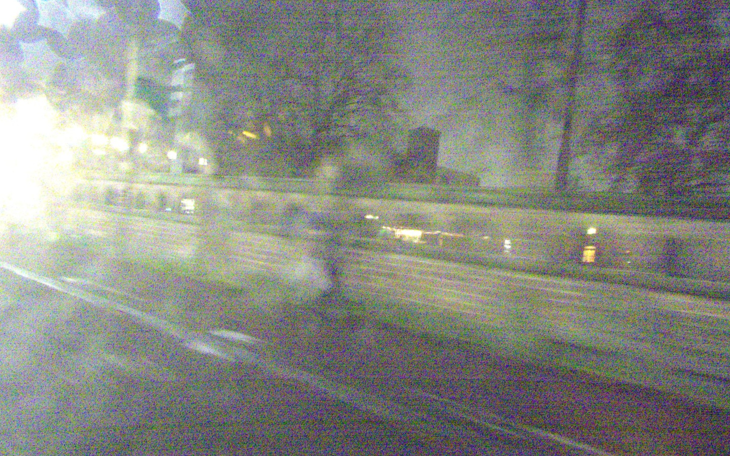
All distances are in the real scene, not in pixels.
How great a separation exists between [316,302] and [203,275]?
3838 mm

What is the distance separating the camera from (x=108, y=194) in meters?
11.7

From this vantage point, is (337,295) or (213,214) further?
(213,214)

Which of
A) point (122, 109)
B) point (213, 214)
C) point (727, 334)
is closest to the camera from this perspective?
point (727, 334)

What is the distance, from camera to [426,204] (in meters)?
6.50

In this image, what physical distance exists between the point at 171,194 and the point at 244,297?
3.98 meters

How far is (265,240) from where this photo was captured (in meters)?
8.22

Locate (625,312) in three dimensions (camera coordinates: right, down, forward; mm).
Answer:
(3219, 1001, 4943)

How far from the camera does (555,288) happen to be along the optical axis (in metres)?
5.36

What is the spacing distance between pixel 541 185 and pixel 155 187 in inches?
362

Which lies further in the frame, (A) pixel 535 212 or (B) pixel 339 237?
(B) pixel 339 237

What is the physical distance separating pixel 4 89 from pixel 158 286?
29712mm

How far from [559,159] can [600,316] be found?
205 centimetres

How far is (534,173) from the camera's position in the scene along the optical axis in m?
5.61

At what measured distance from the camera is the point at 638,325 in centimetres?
490

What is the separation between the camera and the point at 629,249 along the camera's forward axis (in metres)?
5.04

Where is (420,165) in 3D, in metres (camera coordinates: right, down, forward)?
(9.92, -10.68, 72.47)

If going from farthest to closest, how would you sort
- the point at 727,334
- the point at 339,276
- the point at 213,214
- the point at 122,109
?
the point at 122,109 → the point at 213,214 → the point at 339,276 → the point at 727,334

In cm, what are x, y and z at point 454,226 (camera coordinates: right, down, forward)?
(138, -2, 622)

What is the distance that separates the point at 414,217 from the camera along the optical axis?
6685 millimetres

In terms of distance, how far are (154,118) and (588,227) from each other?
1010cm

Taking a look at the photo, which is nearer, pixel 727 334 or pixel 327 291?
pixel 727 334

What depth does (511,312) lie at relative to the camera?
219 inches
